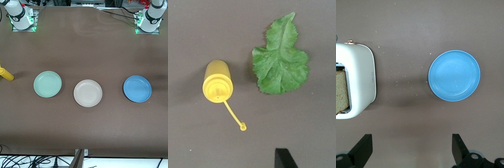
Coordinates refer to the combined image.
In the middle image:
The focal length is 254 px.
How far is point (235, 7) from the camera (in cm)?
50.8
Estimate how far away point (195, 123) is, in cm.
55.5
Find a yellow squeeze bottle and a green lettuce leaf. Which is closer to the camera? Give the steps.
Yellow squeeze bottle: at (217, 80), depth ≈ 38.7 cm
Green lettuce leaf: at (280, 59), depth ≈ 52.0 cm
Compare the depths: 38.7 < 52.0
Closer: yellow squeeze bottle
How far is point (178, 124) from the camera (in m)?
0.56
